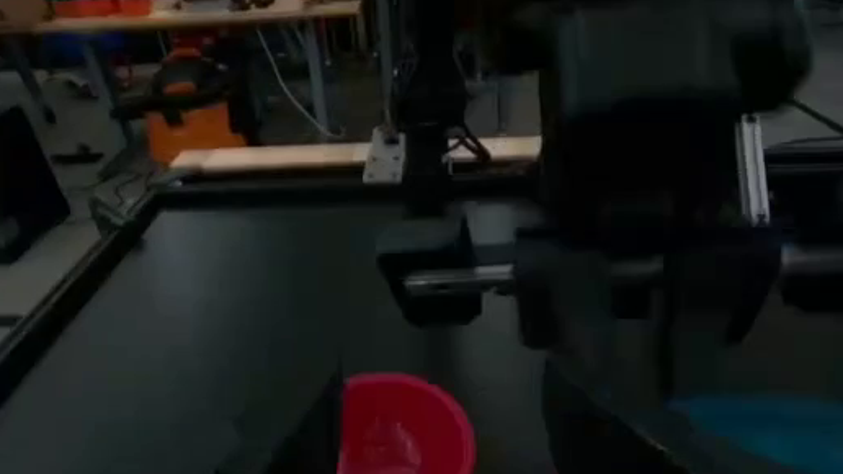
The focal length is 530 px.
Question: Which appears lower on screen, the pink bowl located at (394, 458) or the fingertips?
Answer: the pink bowl located at (394, 458)

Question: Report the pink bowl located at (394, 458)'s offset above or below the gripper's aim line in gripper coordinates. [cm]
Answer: down by 17.6

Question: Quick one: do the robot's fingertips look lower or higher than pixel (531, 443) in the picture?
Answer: higher

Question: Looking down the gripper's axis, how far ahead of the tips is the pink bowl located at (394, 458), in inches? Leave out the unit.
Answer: 8.1

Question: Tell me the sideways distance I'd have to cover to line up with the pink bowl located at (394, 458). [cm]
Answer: left by 1.9

